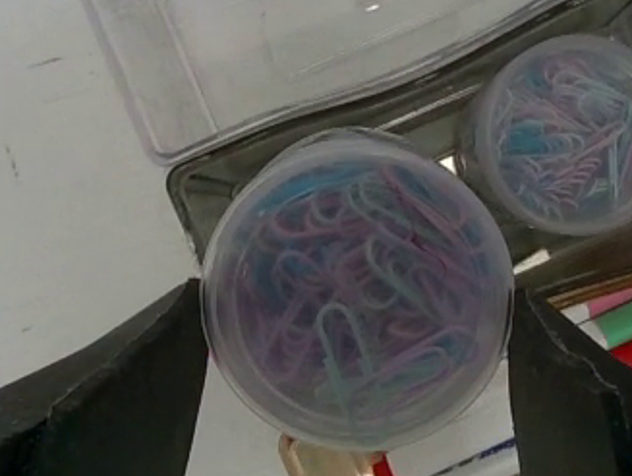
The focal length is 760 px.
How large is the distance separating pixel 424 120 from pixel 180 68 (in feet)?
0.30

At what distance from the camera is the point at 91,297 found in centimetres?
28.8

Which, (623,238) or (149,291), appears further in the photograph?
(149,291)

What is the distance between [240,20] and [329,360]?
16.8cm

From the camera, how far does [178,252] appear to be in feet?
0.93

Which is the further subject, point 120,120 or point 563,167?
point 120,120

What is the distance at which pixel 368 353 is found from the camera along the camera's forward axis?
0.489ft

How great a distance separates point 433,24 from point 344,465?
0.16 meters

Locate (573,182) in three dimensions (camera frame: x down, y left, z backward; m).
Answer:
(-0.017, -0.079, -0.227)

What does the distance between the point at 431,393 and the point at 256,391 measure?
3.5 cm

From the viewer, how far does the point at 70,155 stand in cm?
28.6

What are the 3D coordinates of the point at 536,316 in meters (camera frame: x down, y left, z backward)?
(0.013, -0.038, -0.126)

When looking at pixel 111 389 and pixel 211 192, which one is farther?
pixel 211 192

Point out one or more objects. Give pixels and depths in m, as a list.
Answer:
- organiser (354,0): 0.274 m

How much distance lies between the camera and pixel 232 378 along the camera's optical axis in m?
0.15

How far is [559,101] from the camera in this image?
0.23m

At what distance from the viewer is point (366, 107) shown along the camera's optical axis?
8.92 inches

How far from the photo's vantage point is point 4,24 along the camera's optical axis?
0.29 metres
